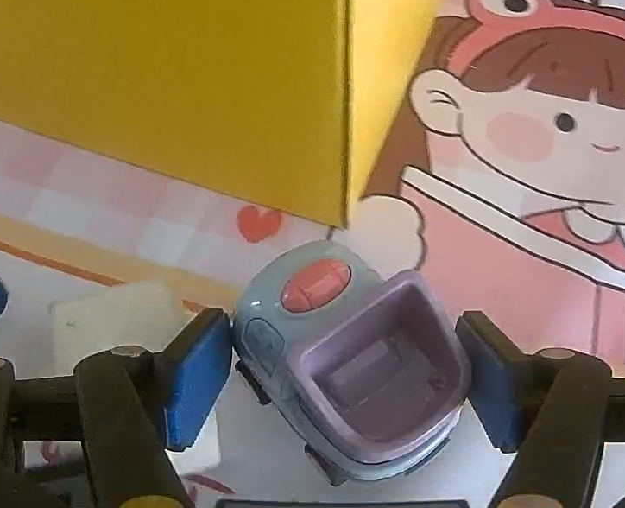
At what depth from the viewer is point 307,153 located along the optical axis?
198mm

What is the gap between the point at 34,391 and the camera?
89 mm

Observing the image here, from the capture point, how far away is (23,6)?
18.7 cm

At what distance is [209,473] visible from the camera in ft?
0.609

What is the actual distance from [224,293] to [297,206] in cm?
4.0

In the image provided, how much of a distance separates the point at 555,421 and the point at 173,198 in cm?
18.7

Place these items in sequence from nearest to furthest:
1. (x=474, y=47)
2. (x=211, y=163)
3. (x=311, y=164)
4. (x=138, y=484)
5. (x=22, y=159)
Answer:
(x=138, y=484) → (x=311, y=164) → (x=211, y=163) → (x=22, y=159) → (x=474, y=47)

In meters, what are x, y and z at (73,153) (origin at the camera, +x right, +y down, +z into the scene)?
(-0.099, -0.040, 0.253)

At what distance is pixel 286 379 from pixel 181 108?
0.369ft

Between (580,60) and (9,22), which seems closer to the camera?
(9,22)

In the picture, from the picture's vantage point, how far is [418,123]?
0.255 m

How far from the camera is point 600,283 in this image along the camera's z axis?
0.696 ft

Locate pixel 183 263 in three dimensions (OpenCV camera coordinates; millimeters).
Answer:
(-45, 4, 224)

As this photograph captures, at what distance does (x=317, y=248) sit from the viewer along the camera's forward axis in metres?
0.137

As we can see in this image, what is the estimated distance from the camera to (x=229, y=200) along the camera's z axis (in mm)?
237

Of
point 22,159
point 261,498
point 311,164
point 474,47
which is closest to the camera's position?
point 261,498

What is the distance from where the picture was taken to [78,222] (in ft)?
0.770

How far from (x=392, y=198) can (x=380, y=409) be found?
4.94 inches

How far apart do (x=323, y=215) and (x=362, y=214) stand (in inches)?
0.62

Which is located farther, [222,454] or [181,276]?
[181,276]

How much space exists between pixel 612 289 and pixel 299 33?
141 mm

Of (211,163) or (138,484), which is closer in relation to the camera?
(138,484)

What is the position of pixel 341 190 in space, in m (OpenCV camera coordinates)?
(0.009, -0.021, 0.210)
